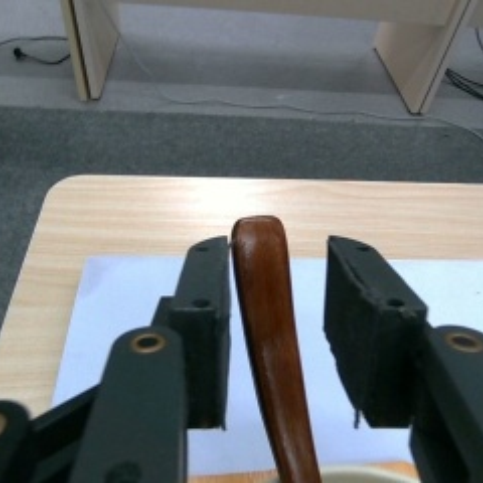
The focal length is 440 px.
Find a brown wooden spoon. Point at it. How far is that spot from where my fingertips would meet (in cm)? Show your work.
Where the fingertips would meet: at (279, 271), depth ≈ 11.4 cm
Brown wooden spoon: at (260, 246), depth ≈ 10.0 cm
Ahead = object depth − fingertip depth = 10.0 − 11.4 = -1.4 cm
Right of the fingertips ≈ -0.5 cm
Down from the fingertips ≈ -0.7 cm
Distance = √(ahead² + right² + down²) = √((-1.4)² + (-0.5)² + (-0.7)²) = 1.6 cm
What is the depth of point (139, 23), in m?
1.97
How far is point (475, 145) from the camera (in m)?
1.55
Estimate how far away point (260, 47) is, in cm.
192.9
